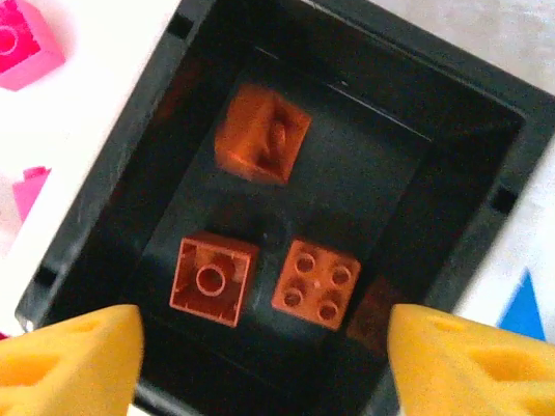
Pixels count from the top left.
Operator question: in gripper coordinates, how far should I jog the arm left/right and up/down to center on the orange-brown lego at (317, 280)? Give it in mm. Right: 24 millimeters, down: 49 millimeters.
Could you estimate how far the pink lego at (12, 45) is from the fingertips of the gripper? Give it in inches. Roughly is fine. 7 inches.
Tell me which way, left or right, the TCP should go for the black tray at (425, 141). Right.
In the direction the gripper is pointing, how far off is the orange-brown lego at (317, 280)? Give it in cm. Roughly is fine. 7 centimeters.
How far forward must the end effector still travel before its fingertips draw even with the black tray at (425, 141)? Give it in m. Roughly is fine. 0.11 meters.
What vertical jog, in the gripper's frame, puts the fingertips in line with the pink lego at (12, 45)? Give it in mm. Up: 44 millimeters.
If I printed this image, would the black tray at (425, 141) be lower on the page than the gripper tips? No.
